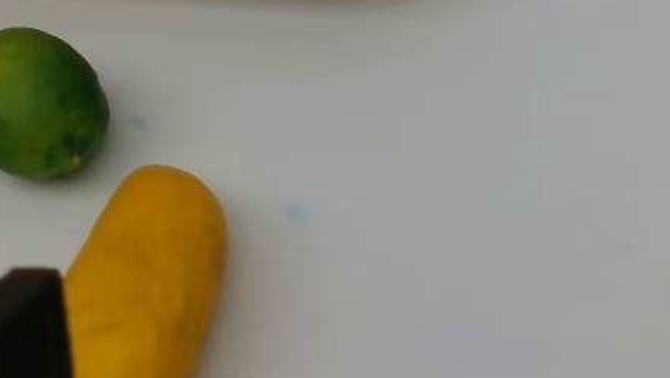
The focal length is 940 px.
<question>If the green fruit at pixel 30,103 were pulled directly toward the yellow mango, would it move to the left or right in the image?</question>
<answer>right</answer>
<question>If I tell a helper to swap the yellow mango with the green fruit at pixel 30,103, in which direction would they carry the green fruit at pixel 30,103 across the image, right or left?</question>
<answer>right</answer>
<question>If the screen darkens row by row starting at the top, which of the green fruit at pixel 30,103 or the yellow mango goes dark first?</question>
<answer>the green fruit</answer>
